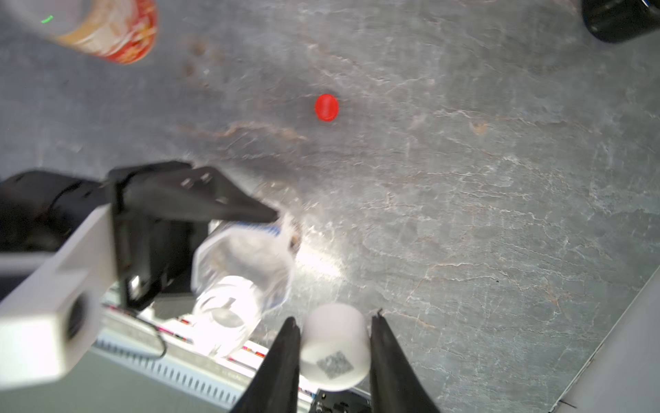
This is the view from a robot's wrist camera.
1. Tell me whether the small round white plastic cap at <335, 355> has to head closer to the camera or farther from the camera to reach the tall bottle at <108, 29>. Answer in JSON.
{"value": "farther"}
2. Does moving the red cap at <326, 106> to where the small round white plastic cap at <335, 355> is mean moving it farther from the camera or closer to the camera? Answer in JSON.
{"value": "closer"}
3. Answer farther or closer: relative to the camera, which way must the red cap at <326, 106> move to reach the shorter bottle at <234, 293>? Answer in JSON.
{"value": "closer"}
4. Moving the small round white plastic cap at <335, 355> toward the tall bottle at <108, 29>: is that a move to the left or to the right in this view? Answer in JSON.
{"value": "left"}
